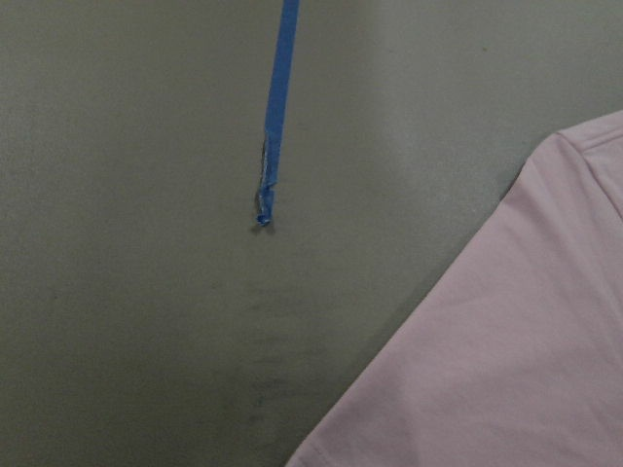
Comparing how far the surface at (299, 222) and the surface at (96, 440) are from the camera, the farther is the surface at (299, 222).
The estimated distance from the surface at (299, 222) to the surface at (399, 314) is 0.06 m.
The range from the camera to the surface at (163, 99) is 0.24 m.
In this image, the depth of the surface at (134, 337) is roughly 0.19 m.
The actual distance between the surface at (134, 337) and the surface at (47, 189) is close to 0.09 m.
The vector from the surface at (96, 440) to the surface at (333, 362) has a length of 0.09 m.
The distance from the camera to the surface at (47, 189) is 0.21 m.
